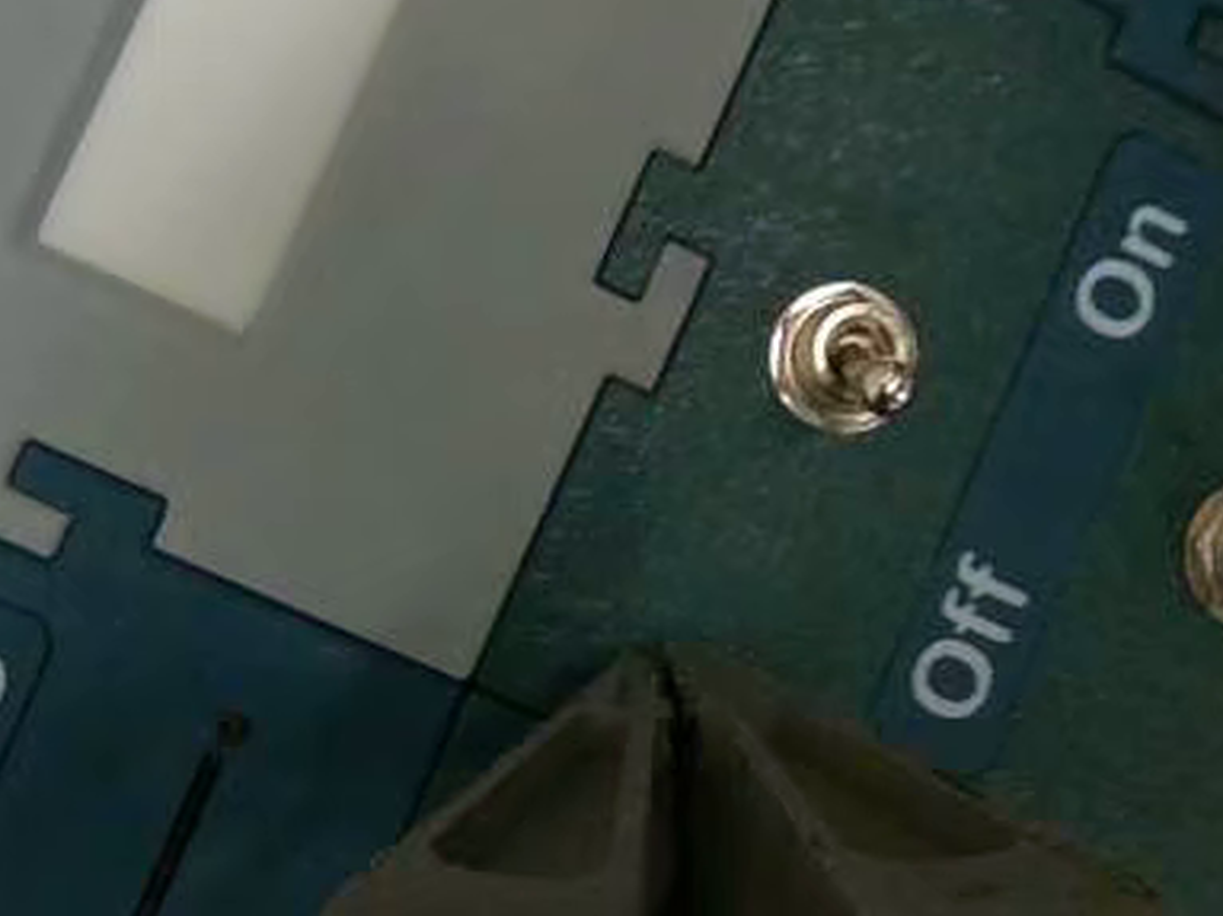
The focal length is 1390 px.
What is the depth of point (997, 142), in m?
0.157
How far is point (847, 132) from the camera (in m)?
0.155
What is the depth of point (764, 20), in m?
0.154
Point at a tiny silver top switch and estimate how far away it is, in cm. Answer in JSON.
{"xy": [844, 365], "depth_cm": 15.4}
